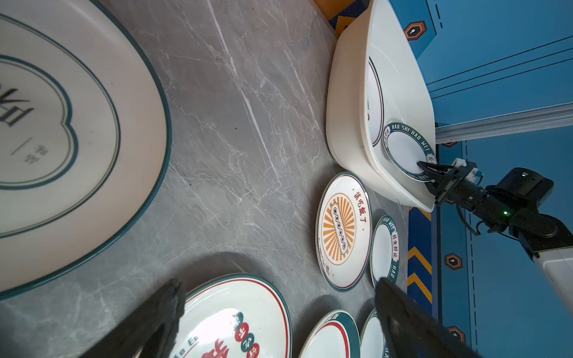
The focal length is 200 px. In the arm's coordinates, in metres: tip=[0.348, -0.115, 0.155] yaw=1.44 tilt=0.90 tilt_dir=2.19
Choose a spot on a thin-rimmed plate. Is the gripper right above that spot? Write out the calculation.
Thin-rimmed plate: at (78, 124)
Where the gripper would land: (178, 243)
Error right in the picture ≈ -0.076 m
Error up in the picture ≈ 0.094 m
Picture right, in the arm's axes = (cos(yaw), sin(yaw)) = (cos(1.44), sin(1.44)) = (0.130, 0.991)
Picture up, in the arm's axes = (-sin(yaw), cos(yaw)) = (-0.991, 0.130)
Move = error right × picture right + error up × picture up = -0.076 × (0.130, 0.991) + 0.094 × (-0.991, 0.130) = (-0.103, -0.063) m
Target = tip + move = (0.348, -0.115) + (-0.103, -0.063) = (0.245, -0.178) m
Distance to move = √((-0.103)² + (-0.063)²) = 0.121 m
Lined up (within 0.02 m)? 0.121 ≥ 0.02, so no
